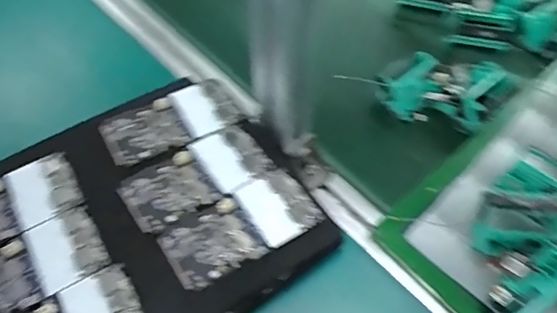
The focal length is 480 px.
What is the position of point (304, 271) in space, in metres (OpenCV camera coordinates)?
(0.023, 0.106, 0.436)

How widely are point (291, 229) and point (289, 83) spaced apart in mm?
127

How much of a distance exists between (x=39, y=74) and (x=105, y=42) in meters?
0.17

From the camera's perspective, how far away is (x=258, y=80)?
0.42m

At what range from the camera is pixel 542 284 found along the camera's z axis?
0.38 metres

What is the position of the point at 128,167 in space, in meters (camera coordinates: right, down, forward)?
(-0.145, 0.011, 0.455)

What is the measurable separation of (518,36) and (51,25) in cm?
81.0

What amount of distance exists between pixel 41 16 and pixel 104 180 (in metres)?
0.58

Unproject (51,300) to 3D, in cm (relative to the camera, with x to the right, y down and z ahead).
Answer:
(-18.6, 11.8, 38.0)

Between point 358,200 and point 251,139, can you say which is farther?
point 358,200

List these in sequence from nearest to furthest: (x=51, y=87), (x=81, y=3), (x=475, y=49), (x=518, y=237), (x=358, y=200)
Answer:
(x=518, y=237) → (x=358, y=200) → (x=475, y=49) → (x=81, y=3) → (x=51, y=87)

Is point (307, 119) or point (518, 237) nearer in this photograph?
point (518, 237)

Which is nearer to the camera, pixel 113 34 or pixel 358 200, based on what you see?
pixel 358 200

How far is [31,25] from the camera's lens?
871 millimetres

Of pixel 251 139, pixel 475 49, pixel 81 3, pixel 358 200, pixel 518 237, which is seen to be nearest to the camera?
pixel 518 237

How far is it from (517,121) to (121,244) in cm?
43.1

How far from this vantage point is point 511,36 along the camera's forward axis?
0.60m

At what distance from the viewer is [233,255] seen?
0.40 m

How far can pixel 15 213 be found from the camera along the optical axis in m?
0.42

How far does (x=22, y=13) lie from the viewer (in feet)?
2.68

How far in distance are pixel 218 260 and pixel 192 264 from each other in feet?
0.07

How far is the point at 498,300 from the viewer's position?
0.40 meters

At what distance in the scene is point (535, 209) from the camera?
1.313 ft
